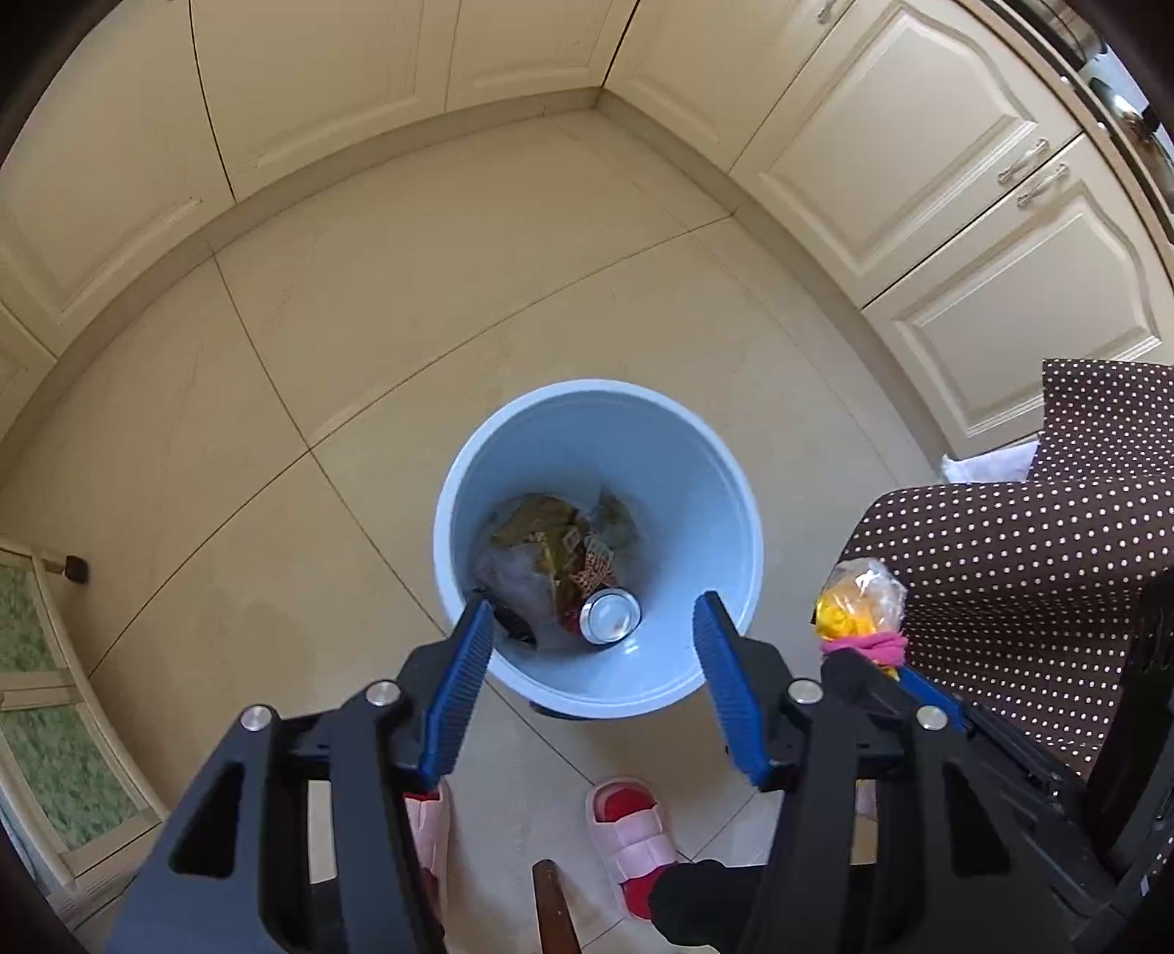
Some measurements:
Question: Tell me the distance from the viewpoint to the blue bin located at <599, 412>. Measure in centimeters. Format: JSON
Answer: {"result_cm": 35.8}

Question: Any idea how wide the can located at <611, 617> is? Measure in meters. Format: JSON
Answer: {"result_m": 0.067}

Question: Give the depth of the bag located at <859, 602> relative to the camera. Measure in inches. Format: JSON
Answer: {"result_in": 5.7}

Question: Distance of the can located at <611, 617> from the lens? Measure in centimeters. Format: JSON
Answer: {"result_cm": 43.8}

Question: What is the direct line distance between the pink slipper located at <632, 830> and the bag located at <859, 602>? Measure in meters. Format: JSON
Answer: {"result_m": 0.473}

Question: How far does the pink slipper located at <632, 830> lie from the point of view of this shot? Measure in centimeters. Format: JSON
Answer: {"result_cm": 43.5}

